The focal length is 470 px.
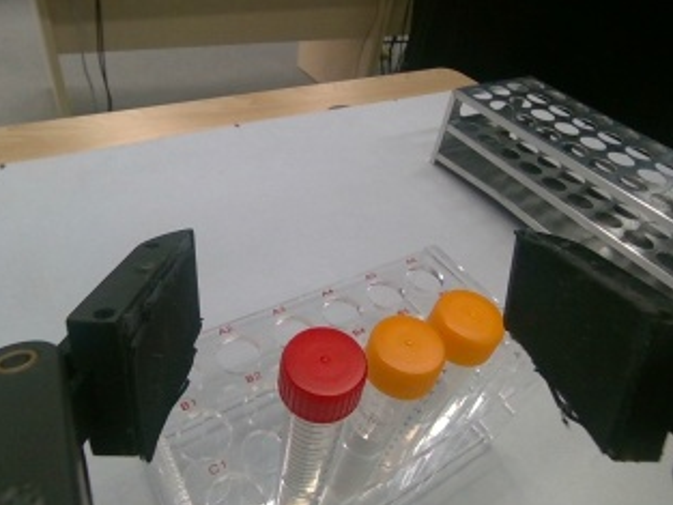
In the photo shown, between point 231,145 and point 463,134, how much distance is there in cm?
20.4

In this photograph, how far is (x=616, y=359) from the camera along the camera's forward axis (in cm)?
7.4

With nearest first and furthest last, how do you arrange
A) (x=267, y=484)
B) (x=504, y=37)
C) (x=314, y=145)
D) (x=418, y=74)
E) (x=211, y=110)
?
(x=267, y=484) → (x=314, y=145) → (x=211, y=110) → (x=418, y=74) → (x=504, y=37)

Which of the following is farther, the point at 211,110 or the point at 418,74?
the point at 418,74

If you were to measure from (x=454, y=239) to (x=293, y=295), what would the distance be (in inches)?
5.59

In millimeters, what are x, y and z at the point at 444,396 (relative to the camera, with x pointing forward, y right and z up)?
(159, 36, -48)

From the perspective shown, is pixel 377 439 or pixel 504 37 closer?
pixel 377 439

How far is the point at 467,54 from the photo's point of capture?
136.1cm

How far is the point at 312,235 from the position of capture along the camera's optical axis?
34.2 cm

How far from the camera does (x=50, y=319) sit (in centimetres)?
25.0

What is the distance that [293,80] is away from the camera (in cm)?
225.4

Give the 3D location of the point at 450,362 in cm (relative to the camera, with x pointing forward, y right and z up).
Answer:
(13.7, 3.3, -3.2)

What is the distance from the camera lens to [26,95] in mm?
1780

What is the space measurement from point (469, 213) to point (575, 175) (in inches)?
3.25

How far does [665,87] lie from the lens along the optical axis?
3.092ft

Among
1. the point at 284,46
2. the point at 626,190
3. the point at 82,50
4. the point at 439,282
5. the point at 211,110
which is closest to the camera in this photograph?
the point at 439,282

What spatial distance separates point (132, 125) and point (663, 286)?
46.0 cm

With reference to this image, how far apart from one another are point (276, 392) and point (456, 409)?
0.222ft

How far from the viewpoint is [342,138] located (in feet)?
1.50

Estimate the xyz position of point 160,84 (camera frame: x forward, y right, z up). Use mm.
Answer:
(2002, -777, 738)

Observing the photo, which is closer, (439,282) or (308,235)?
(439,282)

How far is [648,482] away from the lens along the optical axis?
0.792ft

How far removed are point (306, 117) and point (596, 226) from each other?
28.3cm
